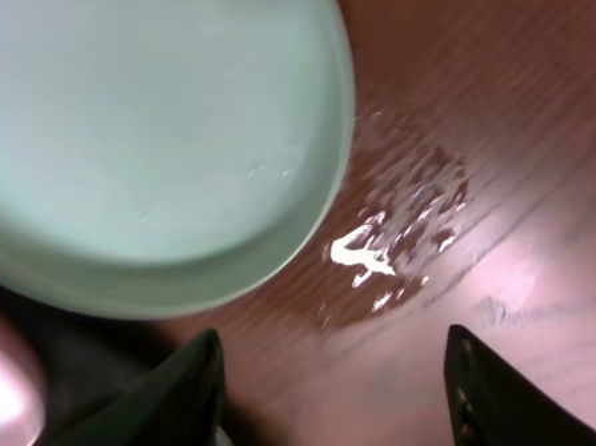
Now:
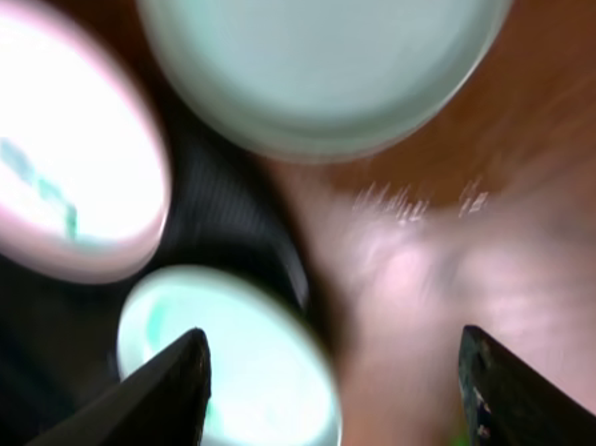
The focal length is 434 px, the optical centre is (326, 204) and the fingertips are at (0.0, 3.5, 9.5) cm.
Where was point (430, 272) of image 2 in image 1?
[366, 382]
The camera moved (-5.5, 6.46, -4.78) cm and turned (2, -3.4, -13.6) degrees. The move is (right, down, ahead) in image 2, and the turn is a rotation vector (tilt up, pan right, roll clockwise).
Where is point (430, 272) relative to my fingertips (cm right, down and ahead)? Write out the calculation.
Match in image 1: (366, 382)
Lens distortion: small
Without the rotation = (366, 382) rotated by (-2, 3.4, 13.6) degrees = (347, 408)
Disparity in y = 408 - 272 = 136 px
Pixels from centre = 408 - 204 = 204 px
Depth = (focal length × move down - pixels from centre × move ahead) / disparity = (434 × 6.46 - 204 × (-4.78)) / 136 = (2803.64 - (-975.12)) / 136 = 3778.76 / 136 = 27.8 cm
Right of the camera = (x - centre x) × depth / focal length = (430 - 326) × 27.8 / 434 = 6.7 cm
Down from the camera = (y - centre y) × depth / focal length = (272 - 204) × 27.8 / 434 = 4.4 cm
Offset = (right, down, depth) - fingertips = (6.7, 4.4, 27.8) - (0.0, 3.5, 9.5) = (6.7, 0.9, 18.3) cm
Is that point where the fingertips would close? no
